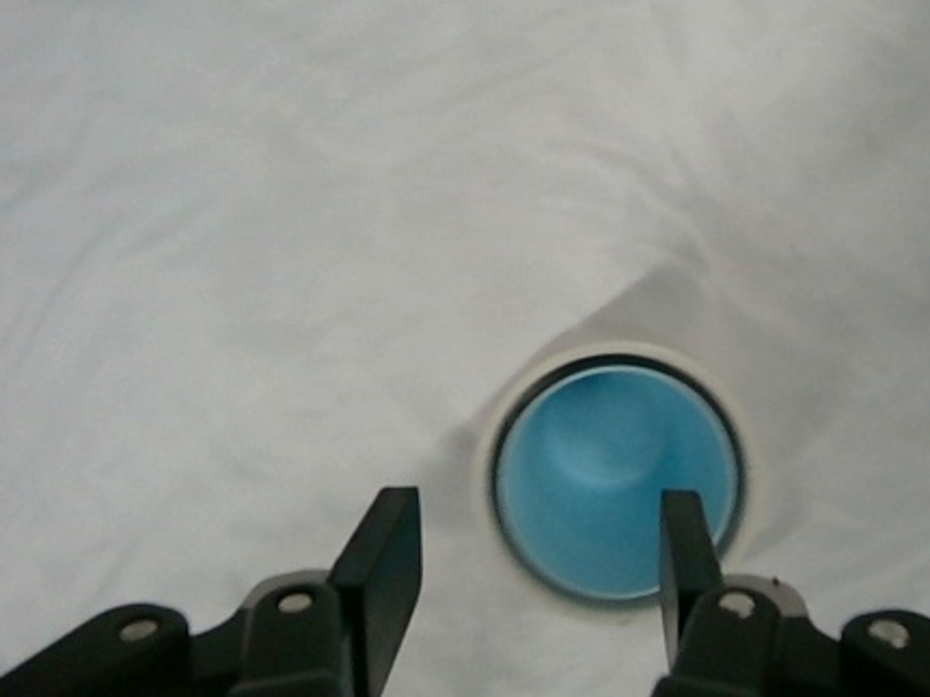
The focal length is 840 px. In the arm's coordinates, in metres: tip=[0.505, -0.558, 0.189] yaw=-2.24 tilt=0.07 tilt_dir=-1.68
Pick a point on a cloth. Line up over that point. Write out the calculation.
Cloth: at (540, 52)
Where the gripper would land: (539, 388)
Gap right in the image ≈ 0.004 m
Gap up in the image ≈ 0.136 m
Image right, in the arm's axes = (cos(yaw), sin(yaw)) = (cos(-2.24), sin(-2.24)) = (-0.620, -0.784)
Image up, in the arm's axes = (-sin(yaw), cos(yaw)) = (0.784, -0.620)
Move = gap right * image right + gap up * image up = 0.004 * (-0.620, -0.784) + 0.136 * (0.784, -0.620) = (0.104, -0.087) m
New position = tip + move = (0.505, -0.558) + (0.104, -0.087) = (0.609, -0.645) m
Distance to move = sqrt(0.104^2 + (-0.087)^2) = 0.136 m
Already lined up (within 0.02 m)? 0.136 >= 0.02, so no
